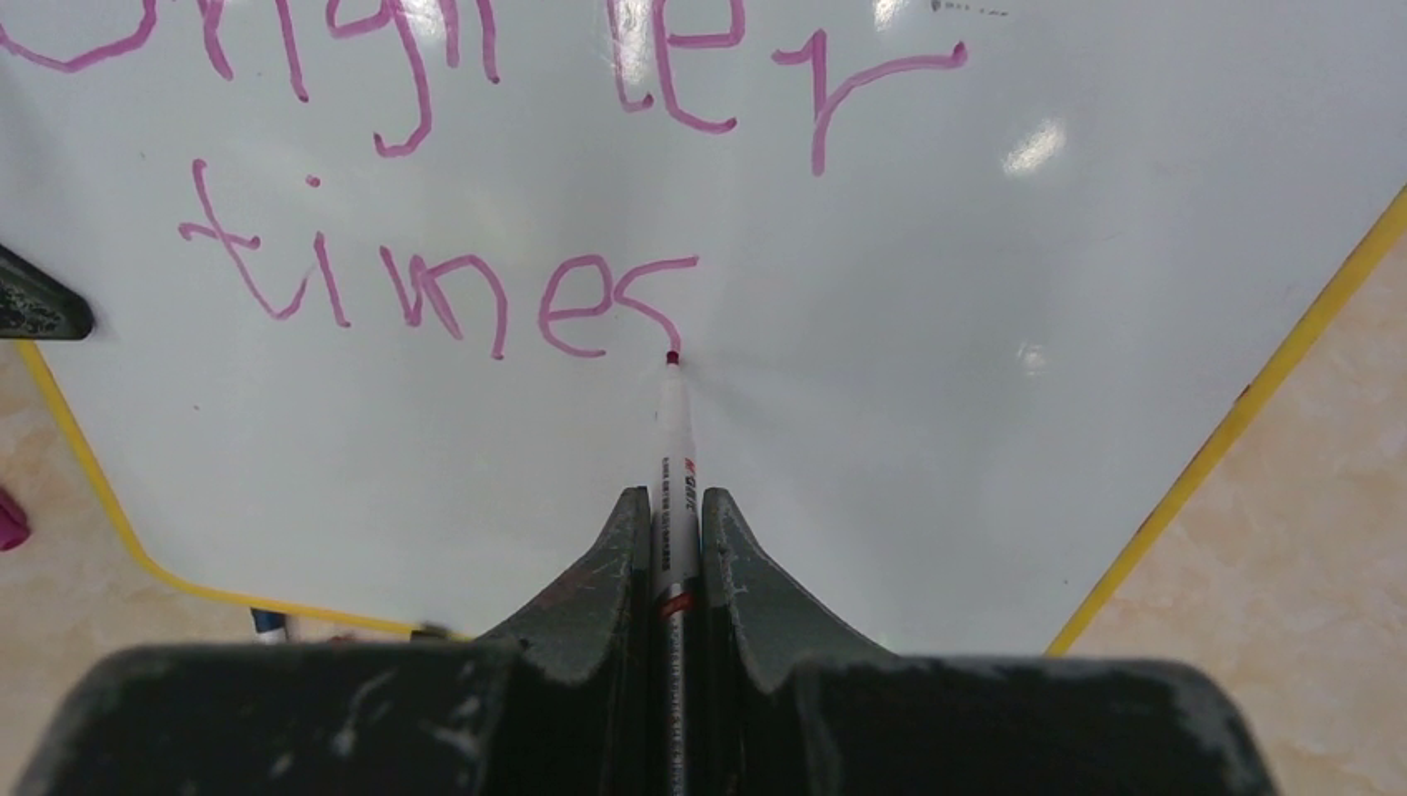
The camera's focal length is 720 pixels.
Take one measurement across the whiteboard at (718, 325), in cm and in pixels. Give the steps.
True size ≈ 32.0 cm
Edge pixels: (100, 325), (1293, 325)
Apparent size = 1293 − 100 = 1193 px
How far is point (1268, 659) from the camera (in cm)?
31.4
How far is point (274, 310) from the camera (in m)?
0.201
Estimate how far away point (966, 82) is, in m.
0.145
